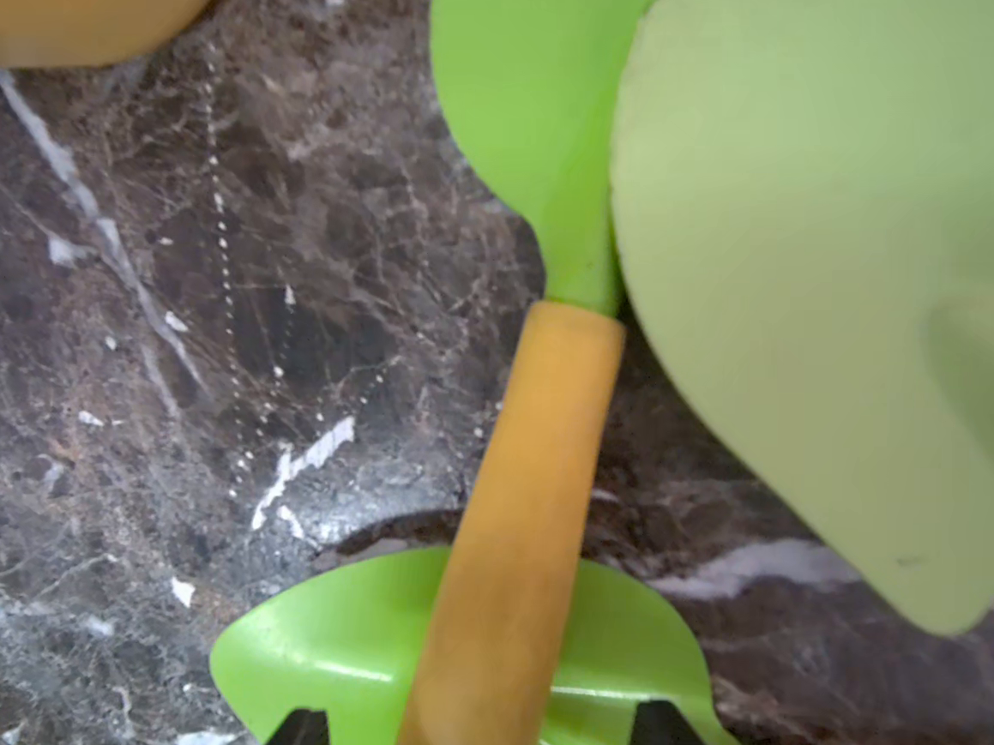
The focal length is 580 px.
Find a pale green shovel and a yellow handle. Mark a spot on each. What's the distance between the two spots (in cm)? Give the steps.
Pale green shovel: at (900, 211), depth ≈ 8.5 cm
Yellow handle: at (507, 521), depth ≈ 9.2 cm
Difference across the image ≈ 7.2 cm
Depth difference = 9.2 − 8.5 = 0.7 cm
Total distance = √(difference across the image² + depth difference²) = √(7.2² + 0.7²) = 7.2 cm
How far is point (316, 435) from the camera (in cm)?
12.9
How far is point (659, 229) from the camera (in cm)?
8.9
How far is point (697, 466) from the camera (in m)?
0.107
